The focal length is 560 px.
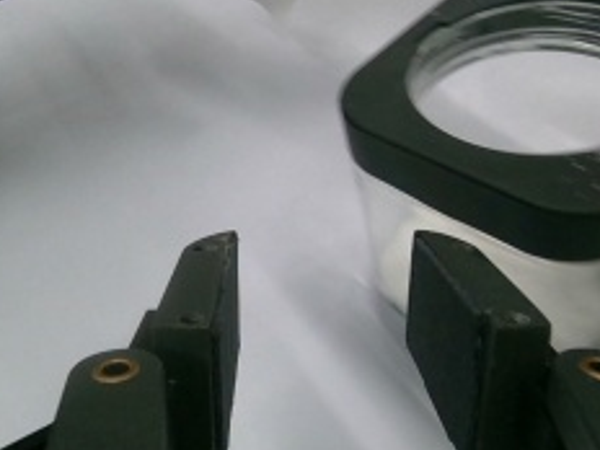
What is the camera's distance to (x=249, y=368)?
0.182 metres

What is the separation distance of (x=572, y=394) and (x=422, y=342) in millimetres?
32

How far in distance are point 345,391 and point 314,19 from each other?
0.738ft

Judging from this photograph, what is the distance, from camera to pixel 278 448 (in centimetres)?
16.2

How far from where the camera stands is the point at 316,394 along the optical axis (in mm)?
171

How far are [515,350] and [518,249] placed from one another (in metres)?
0.045

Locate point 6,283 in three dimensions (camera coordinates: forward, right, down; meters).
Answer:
(0.231, -0.124, 0.025)

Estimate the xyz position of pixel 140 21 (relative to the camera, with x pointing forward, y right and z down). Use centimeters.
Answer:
(36.6, -10.3, -13.2)

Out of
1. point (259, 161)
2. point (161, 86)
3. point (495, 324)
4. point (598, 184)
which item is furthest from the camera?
point (161, 86)

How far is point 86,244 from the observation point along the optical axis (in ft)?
0.777

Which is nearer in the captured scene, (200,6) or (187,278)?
(187,278)

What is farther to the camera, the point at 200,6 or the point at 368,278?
the point at 200,6

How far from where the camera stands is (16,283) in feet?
0.753

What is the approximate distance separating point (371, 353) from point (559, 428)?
0.374 ft

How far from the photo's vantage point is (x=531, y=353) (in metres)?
0.072

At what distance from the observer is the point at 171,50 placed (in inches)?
13.08

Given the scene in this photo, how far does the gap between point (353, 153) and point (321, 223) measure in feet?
0.272

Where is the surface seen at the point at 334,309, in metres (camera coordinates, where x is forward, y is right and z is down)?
(0.190, 0.012, 0.029)

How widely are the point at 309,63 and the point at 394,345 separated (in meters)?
0.169

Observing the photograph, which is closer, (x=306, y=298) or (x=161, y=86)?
(x=306, y=298)

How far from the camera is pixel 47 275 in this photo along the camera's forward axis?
229 millimetres

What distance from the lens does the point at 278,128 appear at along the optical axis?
0.262 m

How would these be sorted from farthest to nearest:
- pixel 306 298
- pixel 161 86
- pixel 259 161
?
pixel 161 86 → pixel 259 161 → pixel 306 298
